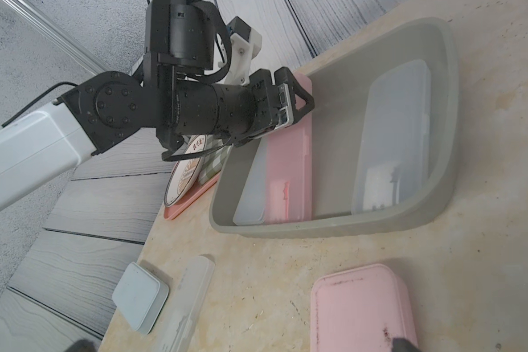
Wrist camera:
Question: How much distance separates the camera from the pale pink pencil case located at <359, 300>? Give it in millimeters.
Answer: 266 mm

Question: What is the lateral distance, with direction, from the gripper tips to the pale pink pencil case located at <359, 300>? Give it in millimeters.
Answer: right: 102 mm

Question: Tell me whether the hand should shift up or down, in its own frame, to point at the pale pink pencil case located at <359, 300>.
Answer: down

